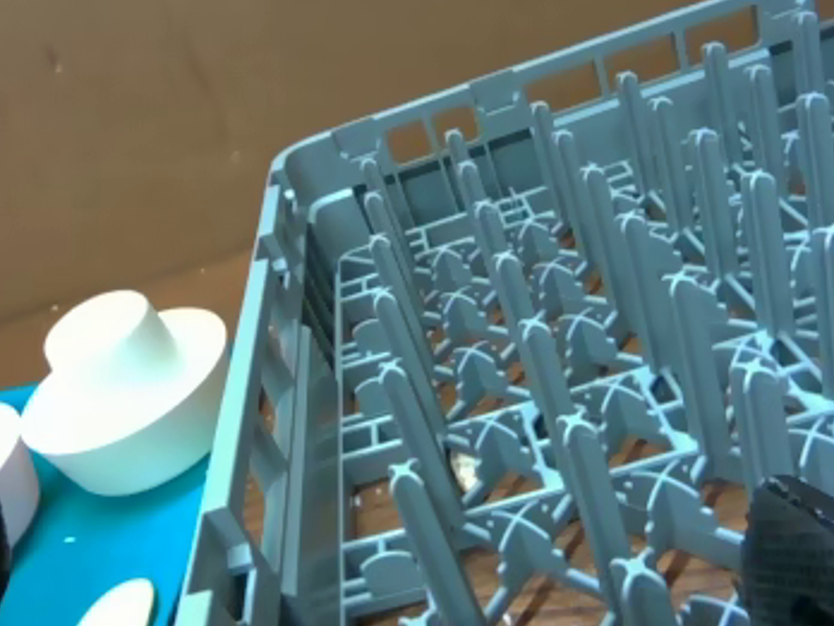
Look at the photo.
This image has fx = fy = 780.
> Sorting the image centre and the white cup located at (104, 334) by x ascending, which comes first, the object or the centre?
the object
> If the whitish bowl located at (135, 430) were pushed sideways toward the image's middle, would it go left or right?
right
